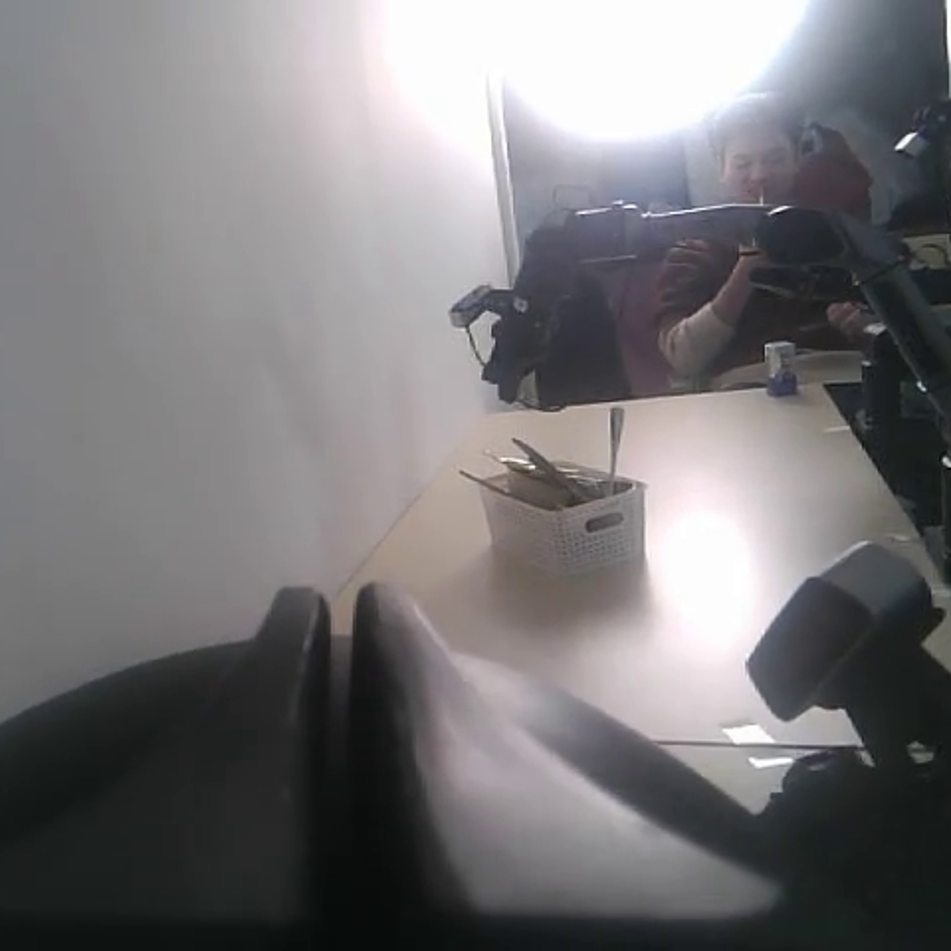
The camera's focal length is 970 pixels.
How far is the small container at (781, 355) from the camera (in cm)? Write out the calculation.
Physical span ≈ 8.6 cm
Edges: (779, 341), (783, 394)
Span in pixels = √((783 - 779)² + (394 - 341)²) = 53 px
Depth = focal length × physical span / span in pixels = 970 × 8.6 / 53 = 157.4 cm
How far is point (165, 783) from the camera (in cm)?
7.1
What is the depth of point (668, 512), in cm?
117.5
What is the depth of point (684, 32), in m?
2.337
